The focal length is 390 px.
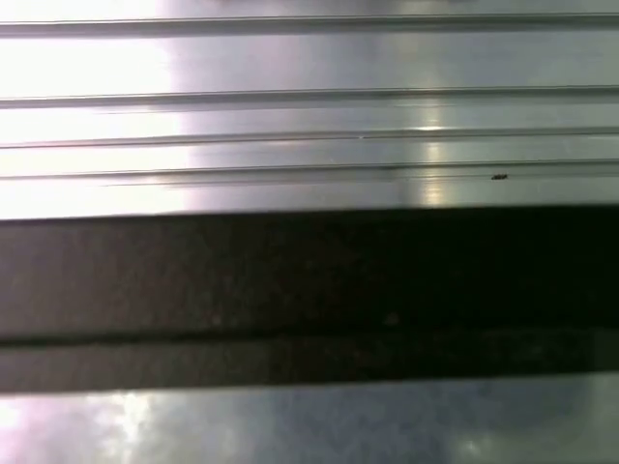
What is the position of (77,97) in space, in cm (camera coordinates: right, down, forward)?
(-12.0, -7.3, 19.9)

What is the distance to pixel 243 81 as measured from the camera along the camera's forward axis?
201 mm

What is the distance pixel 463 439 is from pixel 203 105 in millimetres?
208

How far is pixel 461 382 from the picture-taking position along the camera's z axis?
18.8cm

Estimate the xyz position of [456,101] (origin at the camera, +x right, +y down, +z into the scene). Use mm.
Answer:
(79, -72, 204)

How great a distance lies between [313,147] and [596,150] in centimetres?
15.6

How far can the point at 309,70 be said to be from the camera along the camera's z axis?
202 mm

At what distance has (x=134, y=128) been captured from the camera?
0.20m

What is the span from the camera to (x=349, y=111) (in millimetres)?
204

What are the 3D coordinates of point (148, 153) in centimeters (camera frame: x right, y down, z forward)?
(-8.5, -4.4, 20.4)

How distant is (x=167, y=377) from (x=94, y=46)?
0.577ft

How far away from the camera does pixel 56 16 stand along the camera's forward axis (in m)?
0.20

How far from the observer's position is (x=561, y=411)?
180 mm

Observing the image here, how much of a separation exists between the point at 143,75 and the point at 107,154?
0.149 feet

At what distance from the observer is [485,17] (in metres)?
0.20

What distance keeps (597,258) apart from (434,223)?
9.4 cm

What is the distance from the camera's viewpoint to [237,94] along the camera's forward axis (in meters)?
0.20

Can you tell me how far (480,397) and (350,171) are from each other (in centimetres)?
12.9
